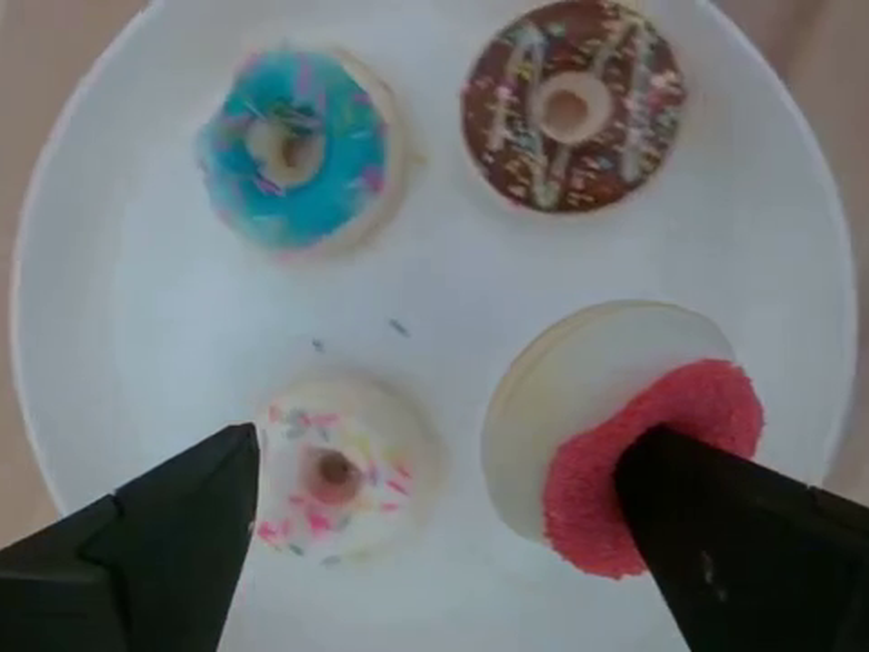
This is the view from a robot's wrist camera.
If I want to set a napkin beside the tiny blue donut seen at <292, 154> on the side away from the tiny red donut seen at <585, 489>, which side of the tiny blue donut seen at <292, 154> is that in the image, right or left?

Left.

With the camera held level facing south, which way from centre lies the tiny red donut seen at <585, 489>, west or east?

West.

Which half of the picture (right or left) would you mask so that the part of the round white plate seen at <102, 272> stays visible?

Right.

